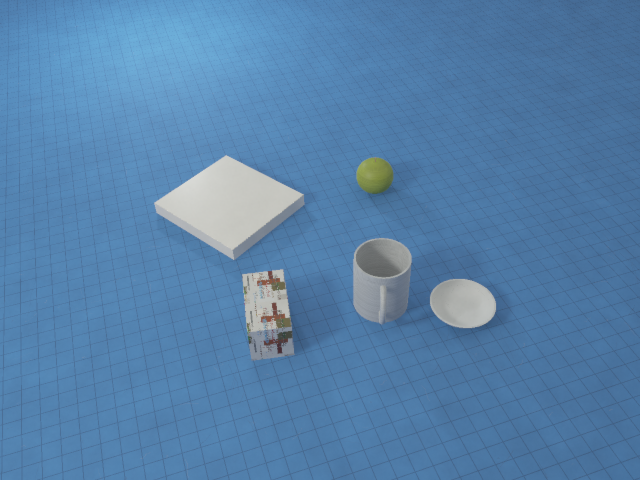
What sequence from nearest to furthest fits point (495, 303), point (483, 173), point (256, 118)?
point (495, 303), point (483, 173), point (256, 118)

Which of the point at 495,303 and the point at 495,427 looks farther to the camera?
the point at 495,303

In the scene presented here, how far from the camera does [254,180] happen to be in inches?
51.83

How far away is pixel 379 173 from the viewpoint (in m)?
1.270

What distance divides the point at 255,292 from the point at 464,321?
13.30 inches

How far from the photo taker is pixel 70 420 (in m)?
0.962

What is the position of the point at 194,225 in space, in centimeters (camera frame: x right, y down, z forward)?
(-23.1, -2.7, 122.4)

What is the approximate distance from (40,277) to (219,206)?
0.340 meters

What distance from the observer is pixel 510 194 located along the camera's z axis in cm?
130.4

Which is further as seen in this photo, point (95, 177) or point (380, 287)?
point (95, 177)

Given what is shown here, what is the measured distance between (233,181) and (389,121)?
0.407 m

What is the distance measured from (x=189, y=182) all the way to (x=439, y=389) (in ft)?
2.109

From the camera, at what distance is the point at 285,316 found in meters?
1.001

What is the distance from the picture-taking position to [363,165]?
128.6 cm

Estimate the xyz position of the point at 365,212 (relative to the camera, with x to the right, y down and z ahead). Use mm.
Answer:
(87, -53, 1277)

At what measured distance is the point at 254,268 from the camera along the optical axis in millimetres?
1176

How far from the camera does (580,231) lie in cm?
122.2
